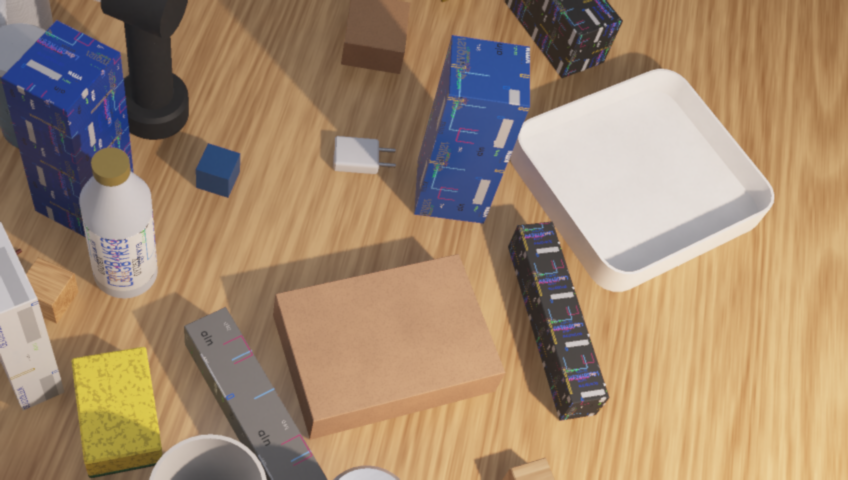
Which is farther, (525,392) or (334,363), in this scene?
(525,392)

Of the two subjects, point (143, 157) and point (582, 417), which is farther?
point (143, 157)

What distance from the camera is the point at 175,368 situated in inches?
39.78

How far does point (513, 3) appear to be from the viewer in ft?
4.24

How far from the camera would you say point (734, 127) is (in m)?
1.27

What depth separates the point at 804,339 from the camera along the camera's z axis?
1.14 metres

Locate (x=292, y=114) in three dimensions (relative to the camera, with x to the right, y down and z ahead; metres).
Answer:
(-0.139, -0.133, 1.177)

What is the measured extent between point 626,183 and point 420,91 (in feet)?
0.81

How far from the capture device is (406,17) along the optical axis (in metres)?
1.22

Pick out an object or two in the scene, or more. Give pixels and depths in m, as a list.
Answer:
- sponge [116,412]: 0.940 m
- bottle [119,226]: 0.931 m

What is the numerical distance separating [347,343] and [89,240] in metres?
0.24

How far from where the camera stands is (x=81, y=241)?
3.479ft

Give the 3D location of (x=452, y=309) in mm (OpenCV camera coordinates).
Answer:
(27, 65, 1036)

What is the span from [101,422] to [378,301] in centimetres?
26.6

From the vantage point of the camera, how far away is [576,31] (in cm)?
120.3

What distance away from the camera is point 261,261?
108.1 cm

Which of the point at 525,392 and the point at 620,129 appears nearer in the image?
the point at 525,392

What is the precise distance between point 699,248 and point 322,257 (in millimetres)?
388
